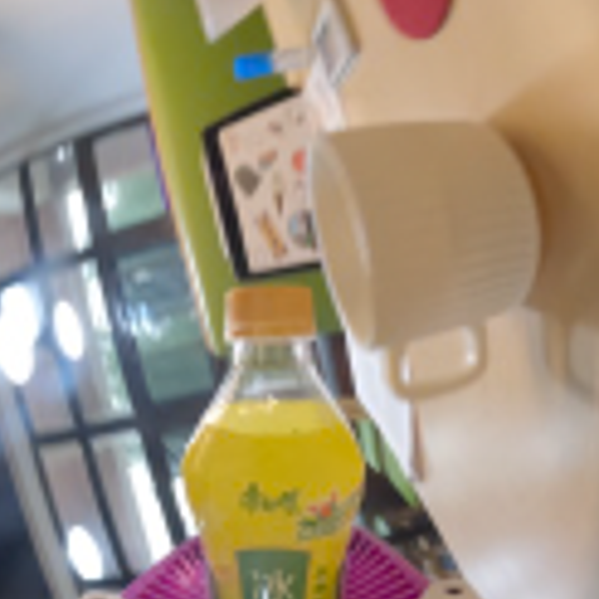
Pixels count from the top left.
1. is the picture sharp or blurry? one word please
blurry
2. Is it more than 0.088 m from the camera to the white cup located at (435,226)?
Yes.
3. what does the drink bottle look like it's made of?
it looks like clear plastic.
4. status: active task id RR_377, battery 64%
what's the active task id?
it's RR_377
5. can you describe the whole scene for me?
the view is turned sideways, with a ribbed off-white mug on a pale tabletop and a bottle of yellow drink with an orange cap in front. behind them there's a green surface with a dark-edged item covered in little pictures, and something purple sits low in the frame. big dark-framed windows let in light on the left.
